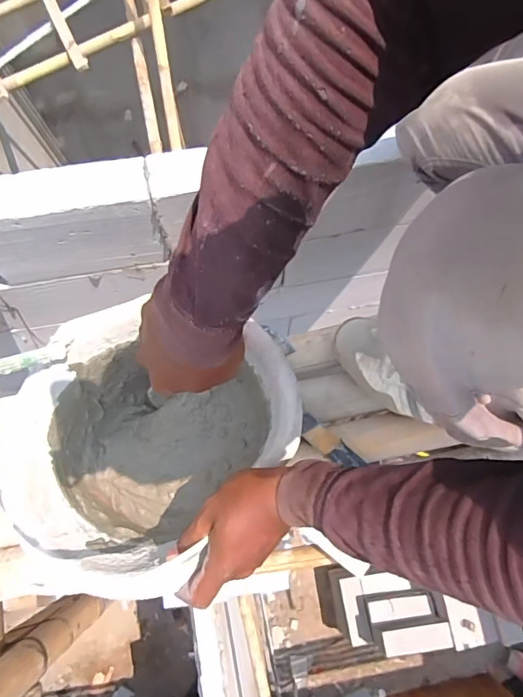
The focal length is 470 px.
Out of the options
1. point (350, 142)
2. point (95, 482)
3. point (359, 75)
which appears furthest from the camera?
point (95, 482)

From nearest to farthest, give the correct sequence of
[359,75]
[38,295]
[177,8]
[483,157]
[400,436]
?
1. [359,75]
2. [483,157]
3. [400,436]
4. [38,295]
5. [177,8]

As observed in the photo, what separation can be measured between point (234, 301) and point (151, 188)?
461 mm

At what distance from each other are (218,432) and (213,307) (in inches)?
11.55

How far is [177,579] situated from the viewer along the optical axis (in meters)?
0.423

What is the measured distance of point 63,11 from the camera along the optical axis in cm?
231.9

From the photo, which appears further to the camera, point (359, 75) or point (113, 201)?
point (113, 201)

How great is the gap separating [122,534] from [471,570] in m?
0.376

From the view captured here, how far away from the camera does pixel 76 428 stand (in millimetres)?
552

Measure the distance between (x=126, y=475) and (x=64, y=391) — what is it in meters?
0.134

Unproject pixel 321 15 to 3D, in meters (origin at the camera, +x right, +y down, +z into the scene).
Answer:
(0.030, -0.165, 0.237)

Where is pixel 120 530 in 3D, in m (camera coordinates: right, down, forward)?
(-0.156, 0.204, 0.522)

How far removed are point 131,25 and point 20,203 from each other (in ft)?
6.863

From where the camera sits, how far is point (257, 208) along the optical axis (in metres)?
0.285

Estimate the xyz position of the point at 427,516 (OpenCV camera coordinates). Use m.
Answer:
(0.111, 0.113, 0.310)

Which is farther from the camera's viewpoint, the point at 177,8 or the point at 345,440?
the point at 177,8

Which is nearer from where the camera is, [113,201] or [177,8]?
[113,201]

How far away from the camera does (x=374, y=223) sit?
2.883 ft

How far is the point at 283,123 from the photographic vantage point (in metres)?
0.265

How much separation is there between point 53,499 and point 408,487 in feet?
1.220

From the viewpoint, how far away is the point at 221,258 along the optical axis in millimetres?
294

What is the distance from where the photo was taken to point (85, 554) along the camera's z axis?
460mm

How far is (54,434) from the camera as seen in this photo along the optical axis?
1.680 ft
